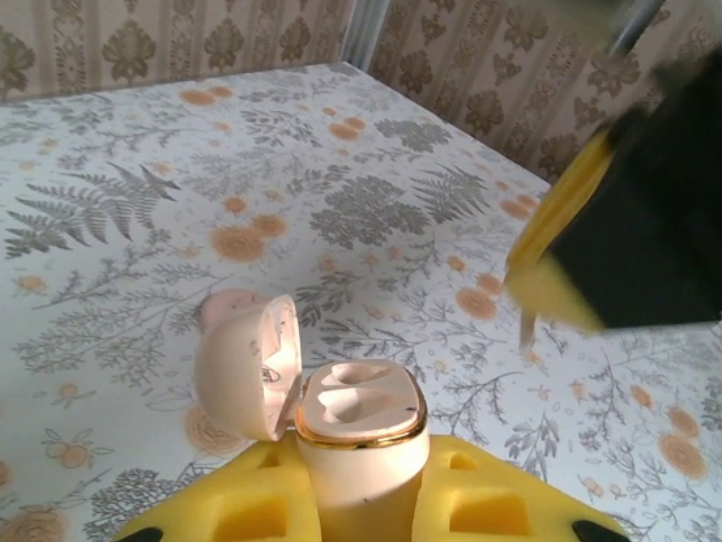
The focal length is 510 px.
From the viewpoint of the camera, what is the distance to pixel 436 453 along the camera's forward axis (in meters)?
0.081

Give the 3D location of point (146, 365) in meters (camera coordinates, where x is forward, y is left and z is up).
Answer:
(0.319, 0.136, -0.060)

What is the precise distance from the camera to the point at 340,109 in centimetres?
70.7

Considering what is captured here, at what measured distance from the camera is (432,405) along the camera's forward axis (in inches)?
14.36

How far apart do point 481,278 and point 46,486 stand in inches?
15.27

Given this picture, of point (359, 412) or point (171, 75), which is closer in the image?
point (359, 412)

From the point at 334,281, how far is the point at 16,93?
0.396 meters

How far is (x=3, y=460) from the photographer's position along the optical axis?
0.252 metres

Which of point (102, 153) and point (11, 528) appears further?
point (102, 153)

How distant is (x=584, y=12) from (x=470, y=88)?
28.56 inches

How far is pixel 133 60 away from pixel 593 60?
1.971ft

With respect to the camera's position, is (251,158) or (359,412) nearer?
(359,412)

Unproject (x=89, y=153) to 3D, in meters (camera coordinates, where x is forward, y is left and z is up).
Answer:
(0.462, 0.249, 0.107)

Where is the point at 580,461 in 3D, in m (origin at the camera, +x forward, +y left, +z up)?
(0.367, -0.160, -0.139)

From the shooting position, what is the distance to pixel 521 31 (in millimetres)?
746

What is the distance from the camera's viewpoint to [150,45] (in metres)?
0.610

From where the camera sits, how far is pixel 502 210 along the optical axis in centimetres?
62.6

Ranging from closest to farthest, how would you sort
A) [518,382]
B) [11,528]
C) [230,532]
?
[230,532] < [11,528] < [518,382]

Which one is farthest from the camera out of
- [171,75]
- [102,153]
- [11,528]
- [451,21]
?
[451,21]

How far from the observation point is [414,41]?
0.852 metres

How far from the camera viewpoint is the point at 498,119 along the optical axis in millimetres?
814

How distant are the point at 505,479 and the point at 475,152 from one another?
71.4cm

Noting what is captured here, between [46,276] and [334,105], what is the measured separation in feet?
1.551
